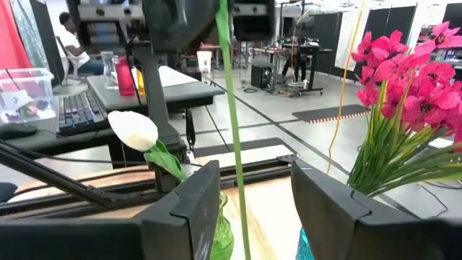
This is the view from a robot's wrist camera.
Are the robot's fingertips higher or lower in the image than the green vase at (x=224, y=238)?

In the image, the robot's fingertips appear higher than the green vase at (x=224, y=238).

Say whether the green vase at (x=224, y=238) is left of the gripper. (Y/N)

Y

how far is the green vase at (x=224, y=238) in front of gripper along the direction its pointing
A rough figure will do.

Still 19 cm.

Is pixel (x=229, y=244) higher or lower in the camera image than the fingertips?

Pixel (x=229, y=244) is lower in the camera image.

